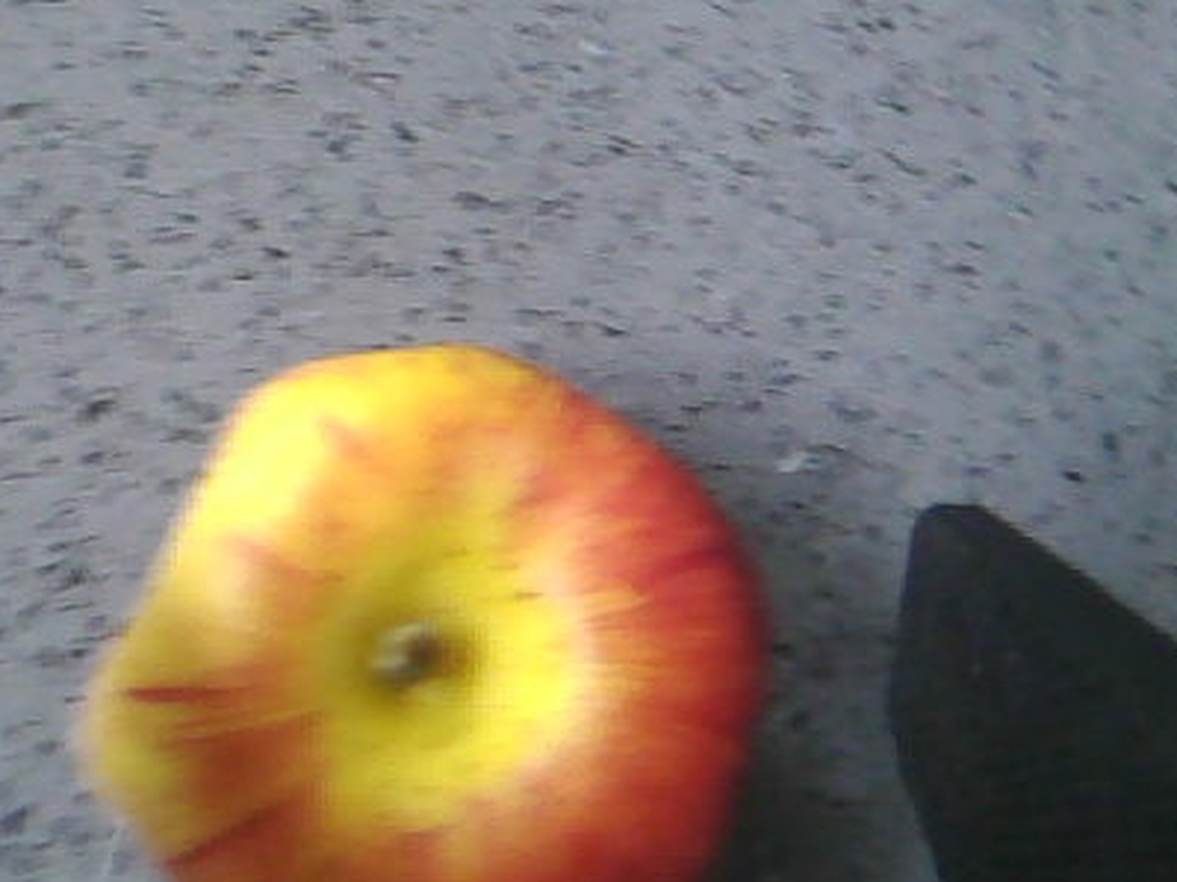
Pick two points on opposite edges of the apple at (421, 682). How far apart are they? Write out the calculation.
True span ≈ 5.8 cm
Endpoints: (166, 546), (718, 841)
Span in pixels = √((718 − 166)² + (841 − 546)²) = 626 px
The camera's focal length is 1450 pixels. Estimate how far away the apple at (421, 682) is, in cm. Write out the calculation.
Distance = focal length × true span ÷ span in pixels = 1450 × 5.8 ÷ 626 = 13.4 cm
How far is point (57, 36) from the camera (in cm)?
22.7
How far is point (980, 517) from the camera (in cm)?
11.0
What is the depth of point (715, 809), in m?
0.136
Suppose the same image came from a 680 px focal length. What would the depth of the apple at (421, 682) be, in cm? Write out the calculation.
Distance = focal length × true span ÷ span in pixels = 680 × 5.8 ÷ 626 = 6.3 cm
